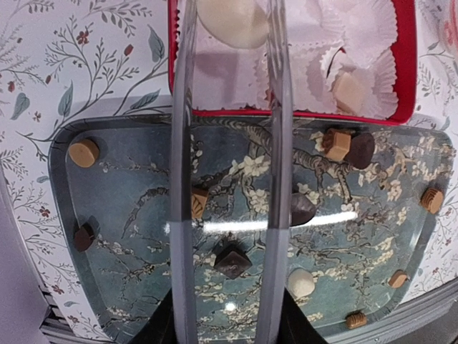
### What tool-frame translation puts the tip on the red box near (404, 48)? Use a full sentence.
Relative to the jaws and in their own frame, the red box is 14.5 centimeters to the right, 11.3 centimeters up and 11.3 centimeters forward.

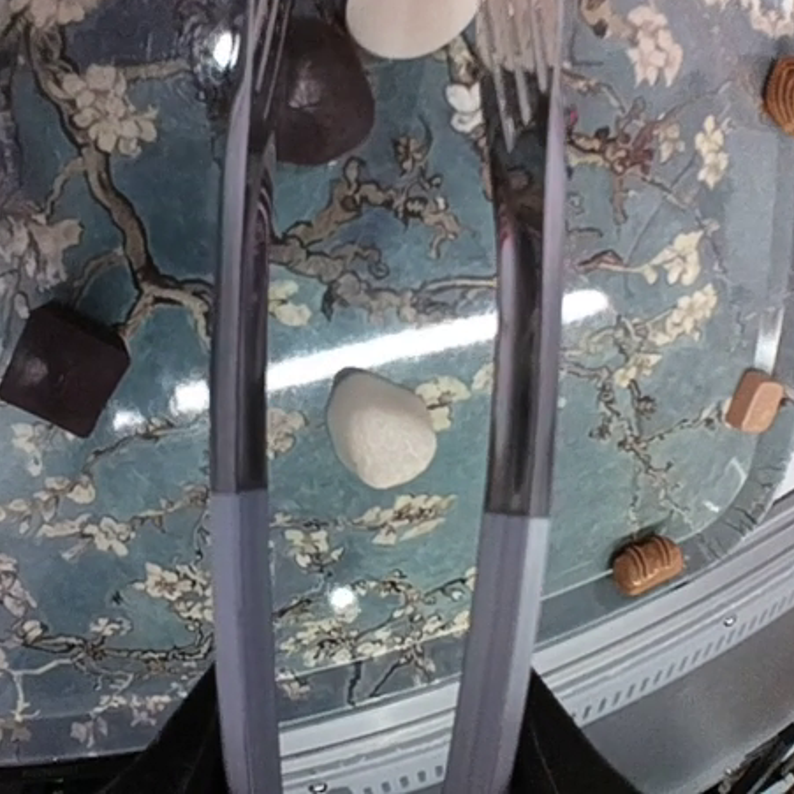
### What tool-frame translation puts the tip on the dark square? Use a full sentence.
Relative to the jaws and in their own frame, the dark square is 7.2 centimeters to the left, 3.0 centimeters up and 5.6 centimeters forward.

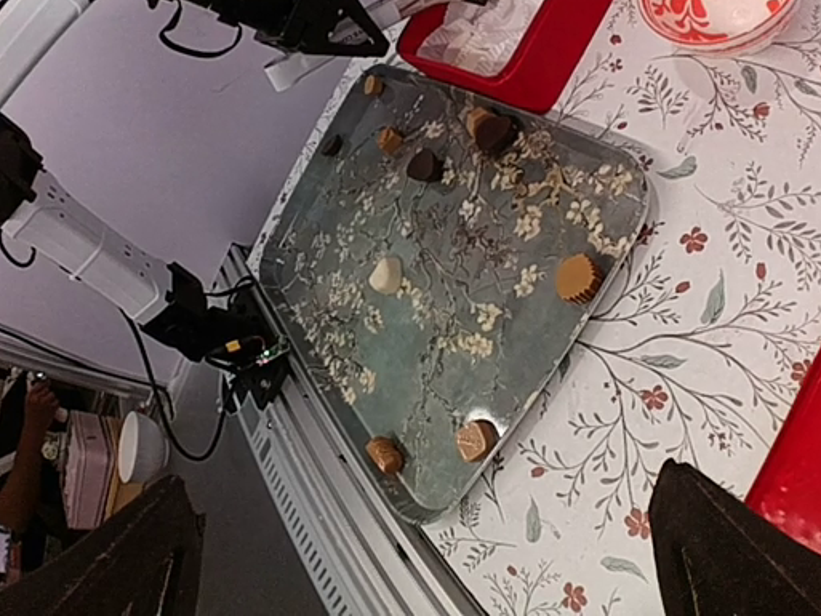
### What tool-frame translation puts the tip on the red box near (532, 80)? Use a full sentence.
Relative to the jaws and in their own frame, the red box near (532, 80) is 8.7 centimeters to the right, 2.0 centimeters up and 35.1 centimeters forward.

